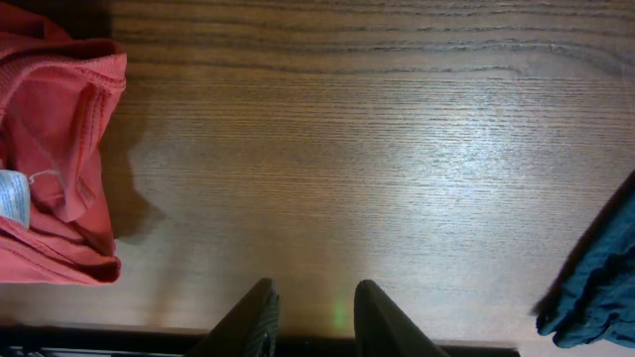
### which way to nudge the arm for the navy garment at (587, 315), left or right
Right.

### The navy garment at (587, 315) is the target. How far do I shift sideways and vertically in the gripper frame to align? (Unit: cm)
Right: 21.7 centimeters, down: 13.4 centimeters.

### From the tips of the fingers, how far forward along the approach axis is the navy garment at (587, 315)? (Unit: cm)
11.6 centimeters.

